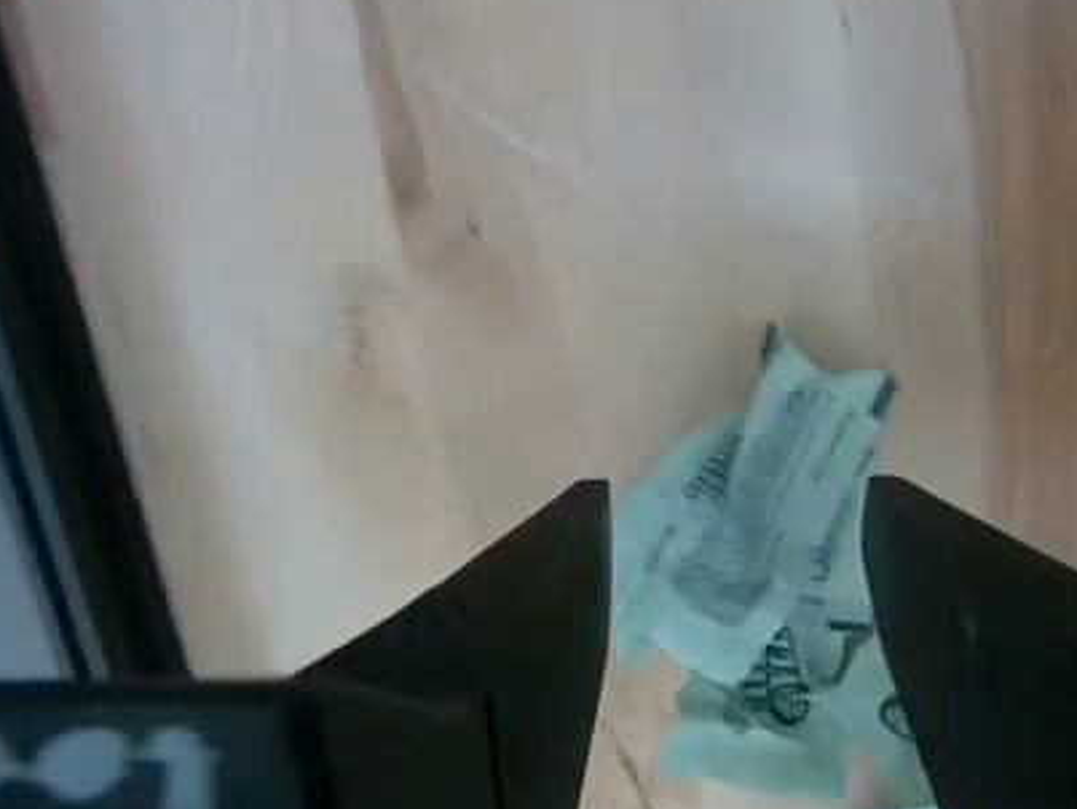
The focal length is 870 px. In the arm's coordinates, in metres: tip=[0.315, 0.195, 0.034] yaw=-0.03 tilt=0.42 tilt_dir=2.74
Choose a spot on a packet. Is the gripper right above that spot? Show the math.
Packet: at (754, 507)
Where the gripper would land: (797, 461)
Gap right in the image ≈ -0.006 m
Gap up in the image ≈ -0.006 m
Image right, in the arm's axes = (cos(yaw), sin(yaw)) = (cos(-0.03), sin(-0.03)) = (1.000, -0.030)
Image up, in the arm's axes = (-sin(yaw), cos(yaw)) = (0.030, 1.000)
Move = gap right × image right + gap up × image up = -0.006 × (1.000, -0.030) + (-0.006) × (0.030, 1.000) = (-0.006, -0.006) m
Target = tip + move = (0.315, 0.195) + (-0.006, -0.006) = (0.309, 0.189) m
Length of the move = √((-0.006)² + (-0.006)²) = 0.008 m
Lined up (within 0.02 m)? 0.008 < 0.02, so yes
